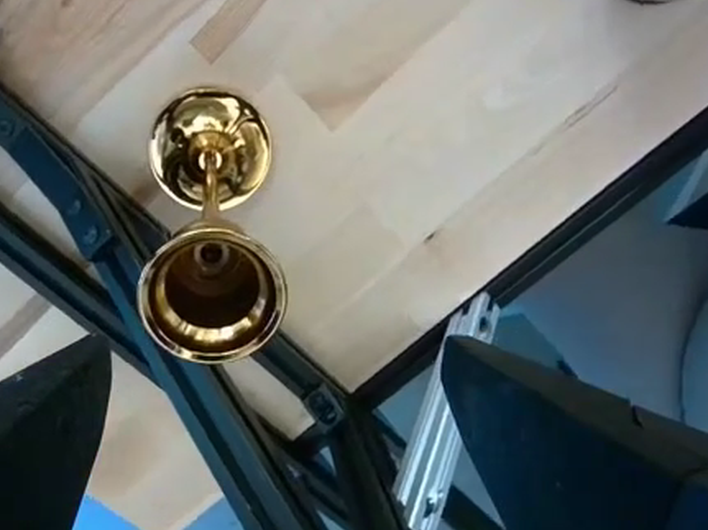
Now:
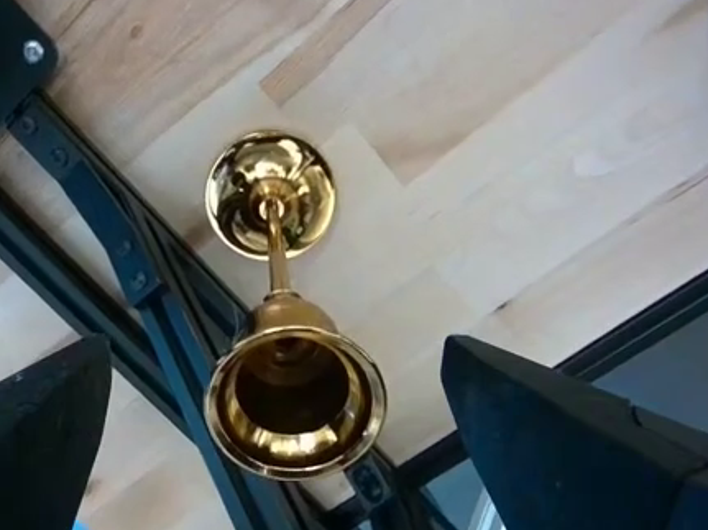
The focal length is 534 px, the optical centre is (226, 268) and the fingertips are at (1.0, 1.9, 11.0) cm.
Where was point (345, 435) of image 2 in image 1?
[258, 320]
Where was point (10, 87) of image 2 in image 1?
out of view
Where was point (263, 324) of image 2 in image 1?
[184, 231]
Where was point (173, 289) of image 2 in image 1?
[124, 241]
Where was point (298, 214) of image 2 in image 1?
[235, 164]
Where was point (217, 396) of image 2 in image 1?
[149, 290]
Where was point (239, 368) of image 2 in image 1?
[167, 269]
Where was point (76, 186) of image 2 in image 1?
[24, 153]
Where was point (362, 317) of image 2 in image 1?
[304, 257]
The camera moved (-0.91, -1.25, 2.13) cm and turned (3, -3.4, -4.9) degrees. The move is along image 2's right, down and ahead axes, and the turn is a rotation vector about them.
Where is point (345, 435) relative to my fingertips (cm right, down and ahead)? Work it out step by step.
In image 1: (258, 320)
Lens distortion: small
With the camera's turn undone = (258, 320) rotated by (-3, 3.4, 4.9) degrees = (284, 353)
Shift in y = 353 − 435 = -82 px
Pixels from centre = 353 − 268 = 85 px
Depth = (focal length × move down − pixels from centre × move ahead) ÷ shift = (534 × (-1.25) − 85 × 2.13) ÷ (-82) = (-667.5 − 181.05) ÷ (-82) = -848.55 ÷ (-82) = 10.3 cm
Right of the camera = (x − centre x) × depth ÷ focal length = (345 − 226) × 10.3 ÷ 534 = 2.3 cm
Down from the camera = (y − centre y) × depth ÷ focal length = (435 − 268) × 10.3 ÷ 534 = 3.2 cm
Offset = (right, down, depth) − fingertips = (2.3, 3.2, 10.3) − (1.0, 1.9, 11.0) = (1.3, 1.3, -0.7) cm
Between the fingers? maybe
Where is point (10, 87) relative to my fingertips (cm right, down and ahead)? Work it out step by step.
In image 1: out of view, so can't triangulate
Depth by eye ≈ 24.2 cm
Right of the camera = (x − centre x) × depth ÷ focal length = (10 − 226) × 24.2 ÷ 534 = -9.8 cm
Down from the camera = (y − centre y) × depth ÷ focal length = (87 − 268) × 24.2 ÷ 534 = -8.2 cm
Offset = (right, down, depth) − fingertips = (-9.8, -8.2, 24.2) − (1.0, 1.9, 11.0) = (-10.8, -10.1, 13.2) cm
Between the fingers? no
